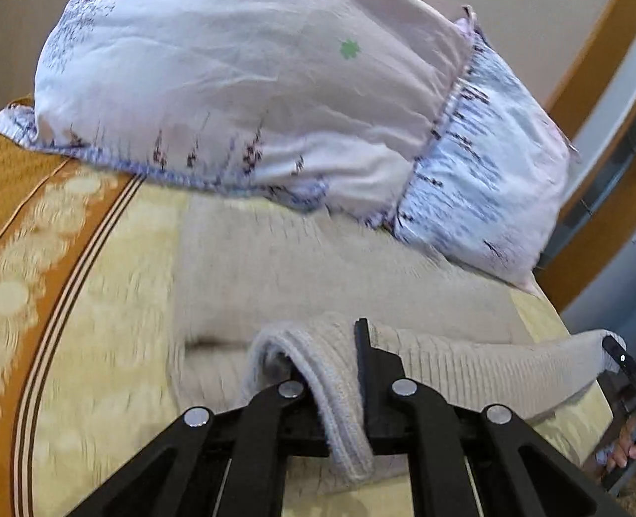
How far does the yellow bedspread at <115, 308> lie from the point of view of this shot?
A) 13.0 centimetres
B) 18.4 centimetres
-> B
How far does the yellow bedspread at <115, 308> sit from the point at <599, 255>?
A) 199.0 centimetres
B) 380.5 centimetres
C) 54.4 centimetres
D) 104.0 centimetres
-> A
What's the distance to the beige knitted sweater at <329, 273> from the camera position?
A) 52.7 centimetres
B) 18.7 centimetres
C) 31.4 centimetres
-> C
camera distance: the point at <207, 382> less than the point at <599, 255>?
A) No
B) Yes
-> B
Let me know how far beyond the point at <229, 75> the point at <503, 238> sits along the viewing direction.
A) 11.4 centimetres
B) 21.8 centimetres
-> B
